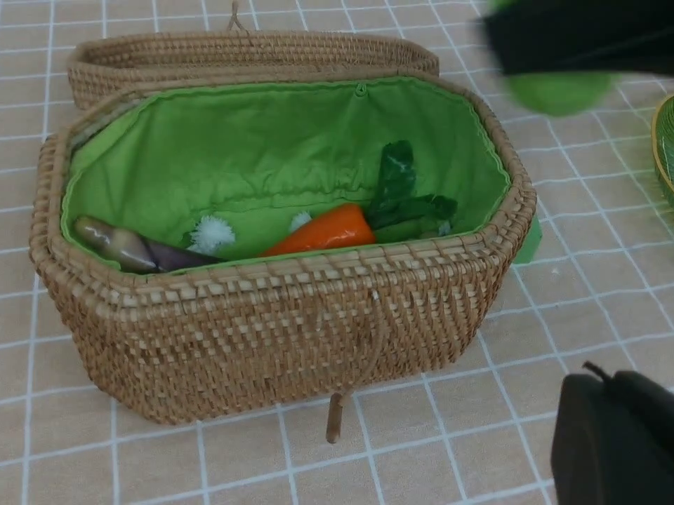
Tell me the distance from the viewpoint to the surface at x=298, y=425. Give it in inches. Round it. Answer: Roughly 15 in.
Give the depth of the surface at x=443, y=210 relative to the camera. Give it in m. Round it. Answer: About 0.42 m from the camera.
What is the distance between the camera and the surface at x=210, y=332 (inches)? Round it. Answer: 12 in, roughly.
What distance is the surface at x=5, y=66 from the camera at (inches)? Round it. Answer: I'd say 23 in.
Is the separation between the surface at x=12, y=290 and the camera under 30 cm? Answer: nope
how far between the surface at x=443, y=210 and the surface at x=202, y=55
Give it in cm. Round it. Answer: Roughly 28 cm.
